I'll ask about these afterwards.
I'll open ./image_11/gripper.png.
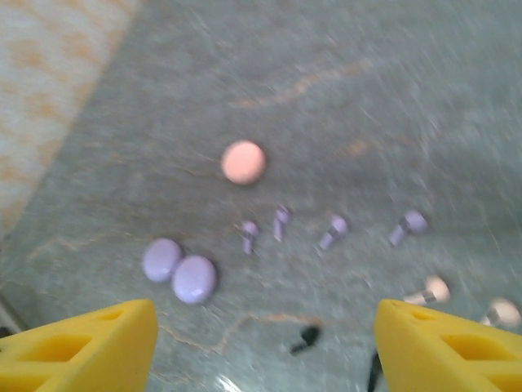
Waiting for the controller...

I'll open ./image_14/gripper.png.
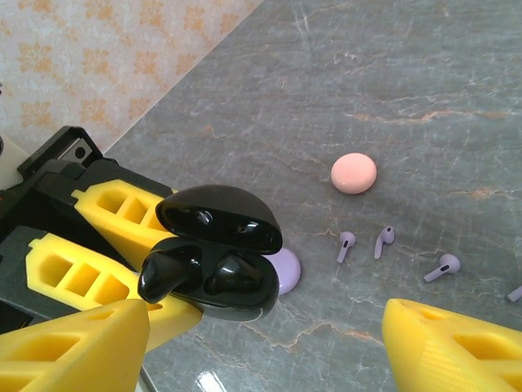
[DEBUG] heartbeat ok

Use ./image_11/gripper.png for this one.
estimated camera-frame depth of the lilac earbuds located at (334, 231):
28.5 cm
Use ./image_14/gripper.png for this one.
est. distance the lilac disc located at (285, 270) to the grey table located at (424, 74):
30.9 cm
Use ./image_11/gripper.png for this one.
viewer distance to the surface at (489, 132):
26.7 cm
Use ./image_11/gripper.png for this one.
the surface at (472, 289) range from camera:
23.4 cm
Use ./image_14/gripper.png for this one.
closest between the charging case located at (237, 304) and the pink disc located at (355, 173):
The charging case
